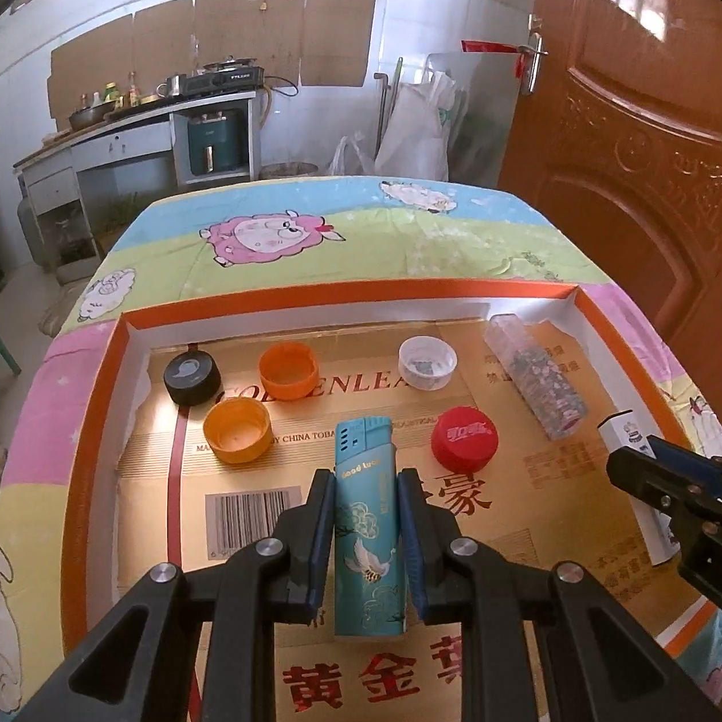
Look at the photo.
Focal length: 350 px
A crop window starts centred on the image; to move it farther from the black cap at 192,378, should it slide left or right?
right
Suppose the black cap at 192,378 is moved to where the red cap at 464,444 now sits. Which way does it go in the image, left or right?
right
